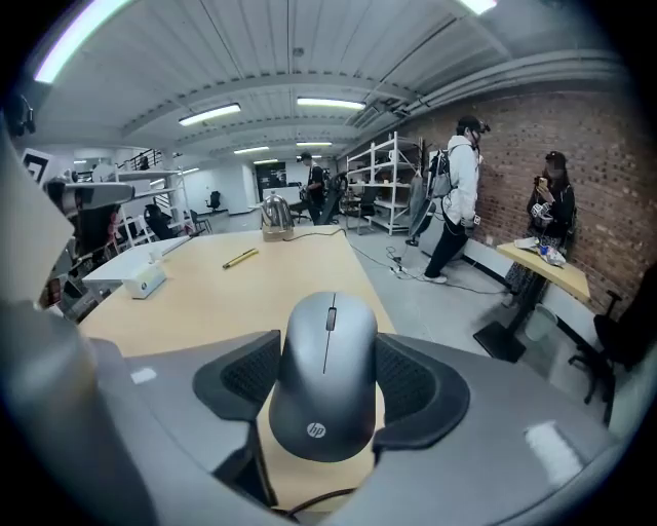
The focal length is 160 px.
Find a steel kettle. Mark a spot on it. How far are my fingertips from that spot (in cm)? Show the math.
Where the fingertips would meet: at (319, 330), depth: about 10.7 cm
Steel kettle: at (277, 216), depth: about 68.4 cm
Forward = object depth - fingertip depth = 68.4 - 10.7 = 57.7 cm
Right of the fingertips: about -22.7 cm
Down from the fingertips: about -24.3 cm
Total distance = sqrt(forward^2 + right^2 + down^2) = sqrt(57.7^2 + (-22.7)^2 + (-24.3)^2) = 66.6 cm
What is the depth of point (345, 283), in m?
0.405
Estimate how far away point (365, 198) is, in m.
3.103
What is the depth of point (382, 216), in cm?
394.1
